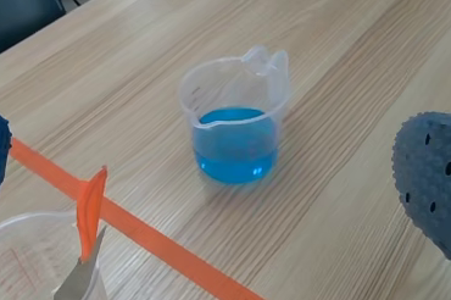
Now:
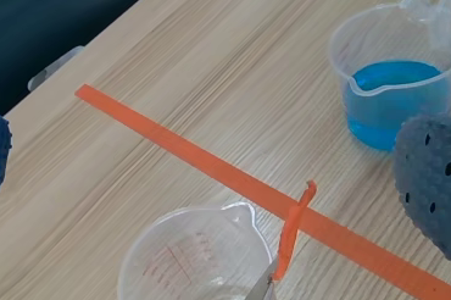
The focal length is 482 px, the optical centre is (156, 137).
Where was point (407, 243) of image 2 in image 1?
[231, 260]
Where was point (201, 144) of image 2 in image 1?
[67, 168]
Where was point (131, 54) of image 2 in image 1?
[15, 82]
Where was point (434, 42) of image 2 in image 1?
[267, 93]
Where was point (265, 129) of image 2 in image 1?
[126, 159]
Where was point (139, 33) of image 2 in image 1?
[26, 64]
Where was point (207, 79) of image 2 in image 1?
[82, 111]
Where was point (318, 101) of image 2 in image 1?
[176, 138]
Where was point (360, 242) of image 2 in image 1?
[192, 259]
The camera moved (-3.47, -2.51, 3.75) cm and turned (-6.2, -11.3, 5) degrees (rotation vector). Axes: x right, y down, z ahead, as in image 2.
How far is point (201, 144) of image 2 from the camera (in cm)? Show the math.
Match in image 1: (67, 168)
Lens distortion: small
Corrected for the turn = (67, 168) rotated by (6.2, 11.3, -5) degrees = (164, 119)
Parallax in x = 164 − 201 = -37 px
Pixels from centre = 164 − 156 = 8 px
Depth = (focal length × move right − pixels from centre × move ahead) ÷ parallax = (482 × (-3.47) − 8 × 3.75) ÷ (-37) = (-1672.54 − 30) ÷ (-37) = -1702.54 ÷ (-37) = 46.0 cm
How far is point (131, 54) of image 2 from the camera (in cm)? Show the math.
Match in image 1: (15, 82)
Lens distortion: small
Corrected for the turn = (15, 82) rotated by (6.2, 11.3, -5) degrees = (106, 40)
Parallax in x = 106 − 131 = -25 px
Pixels from centre = 106 − 156 = -50 px
Depth = (focal length × move right − pixels from centre × move ahead) ÷ parallax = (482 × (-3.47) − (-50) × 3.75) ÷ (-25) = (-1672.54 − (-187.5)) ÷ (-25) = -1485.04 ÷ (-25) = 59.4 cm
